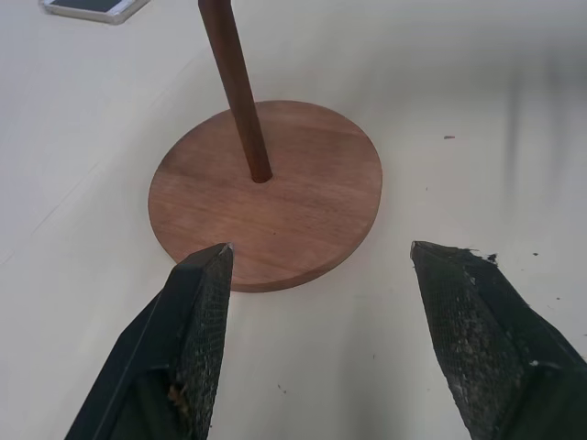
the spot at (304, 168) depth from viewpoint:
0.22 meters
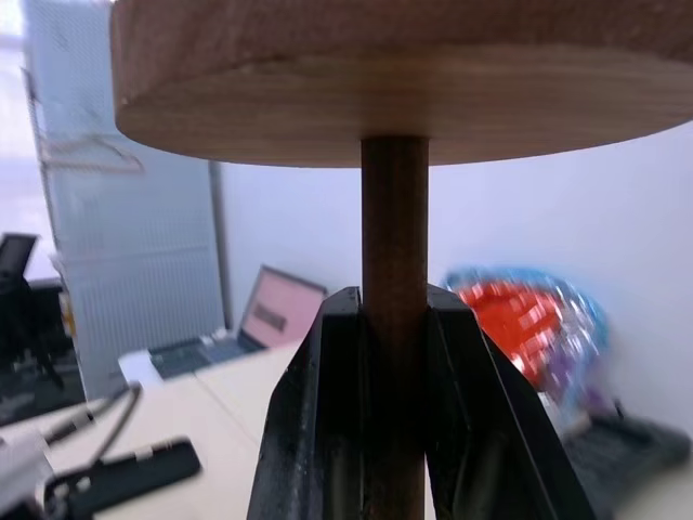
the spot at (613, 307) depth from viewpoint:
0.60 meters
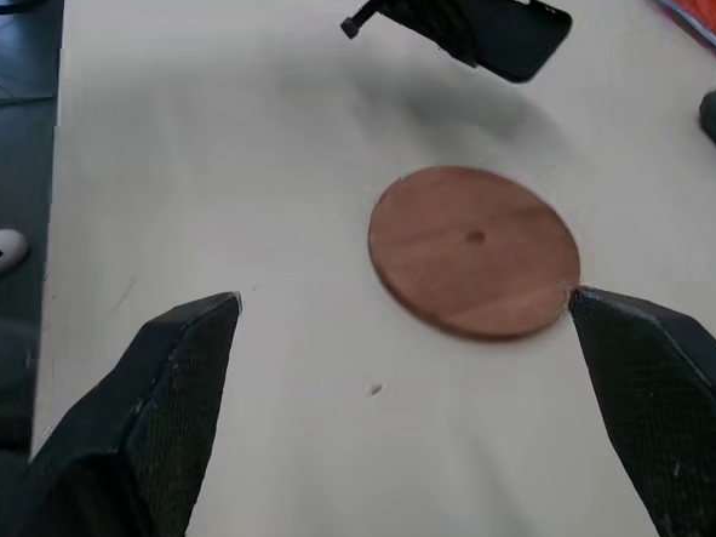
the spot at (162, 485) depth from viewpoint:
0.06 meters
